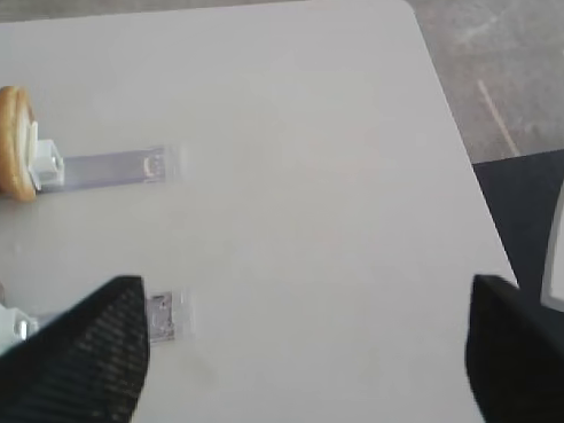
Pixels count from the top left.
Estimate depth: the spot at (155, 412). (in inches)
16.7
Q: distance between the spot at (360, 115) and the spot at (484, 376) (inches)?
18.6
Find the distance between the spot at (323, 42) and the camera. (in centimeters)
61.4
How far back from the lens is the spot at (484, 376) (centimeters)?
11.2
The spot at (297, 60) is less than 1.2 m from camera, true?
Yep.
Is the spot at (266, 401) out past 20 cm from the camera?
Yep.
